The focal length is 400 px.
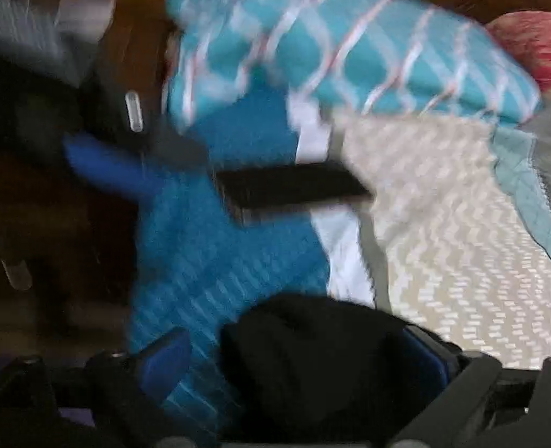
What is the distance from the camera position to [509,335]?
0.320m

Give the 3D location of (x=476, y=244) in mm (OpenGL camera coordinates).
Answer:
(228, -21, -413)

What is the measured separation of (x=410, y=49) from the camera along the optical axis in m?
0.553

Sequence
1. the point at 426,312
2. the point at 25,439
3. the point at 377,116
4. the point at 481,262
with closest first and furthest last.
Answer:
the point at 25,439 < the point at 426,312 < the point at 481,262 < the point at 377,116

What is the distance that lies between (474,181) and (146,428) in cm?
54.2

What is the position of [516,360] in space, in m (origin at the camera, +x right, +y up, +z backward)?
(0.219, -0.123, -0.299)

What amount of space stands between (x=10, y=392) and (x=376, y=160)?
1.532 ft

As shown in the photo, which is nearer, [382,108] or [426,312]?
[426,312]

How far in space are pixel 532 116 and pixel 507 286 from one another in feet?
1.285

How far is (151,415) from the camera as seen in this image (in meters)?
0.065

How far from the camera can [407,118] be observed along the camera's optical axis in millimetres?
532

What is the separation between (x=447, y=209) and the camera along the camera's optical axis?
1.454 feet

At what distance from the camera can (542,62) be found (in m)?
0.621

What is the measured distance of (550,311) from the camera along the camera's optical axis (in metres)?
0.358

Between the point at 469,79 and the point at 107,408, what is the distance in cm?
67.0

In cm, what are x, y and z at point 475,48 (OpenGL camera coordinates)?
(39.4, 35.6, -66.8)

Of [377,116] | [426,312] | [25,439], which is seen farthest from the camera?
[377,116]

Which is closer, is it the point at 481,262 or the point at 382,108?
the point at 481,262

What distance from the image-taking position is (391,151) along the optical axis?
503 millimetres

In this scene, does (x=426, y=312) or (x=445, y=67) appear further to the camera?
(x=445, y=67)

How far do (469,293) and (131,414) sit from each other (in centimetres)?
36.0

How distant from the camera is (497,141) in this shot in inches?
21.50

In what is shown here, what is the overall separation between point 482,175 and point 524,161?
0.109 m
